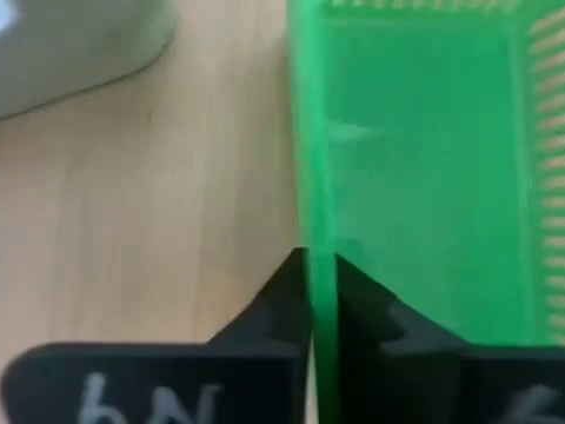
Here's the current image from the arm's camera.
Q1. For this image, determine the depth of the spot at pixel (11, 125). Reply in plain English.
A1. In this image, the depth of the spot at pixel (11, 125) is roughly 12.7 cm.

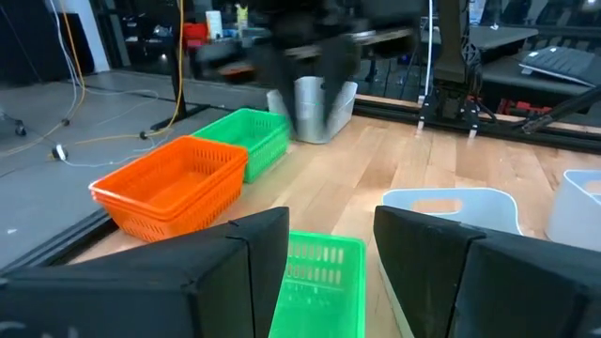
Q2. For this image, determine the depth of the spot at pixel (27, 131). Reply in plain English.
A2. In this image, the depth of the spot at pixel (27, 131) is roughly 244.4 cm.

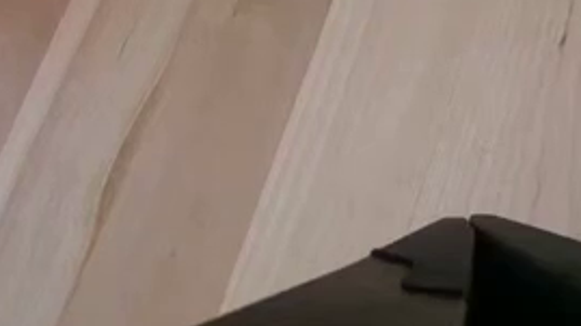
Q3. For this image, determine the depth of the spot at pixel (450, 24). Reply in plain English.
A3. In this image, the depth of the spot at pixel (450, 24) is roughly 21.4 cm.

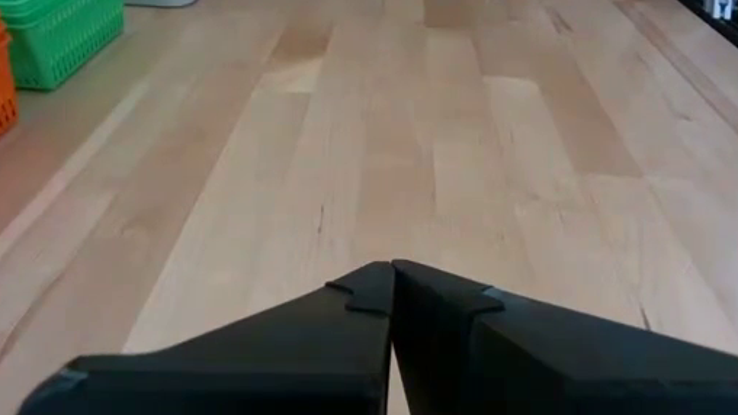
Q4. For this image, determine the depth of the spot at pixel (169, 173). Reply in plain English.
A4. In this image, the depth of the spot at pixel (169, 173) is roughly 28.9 cm.

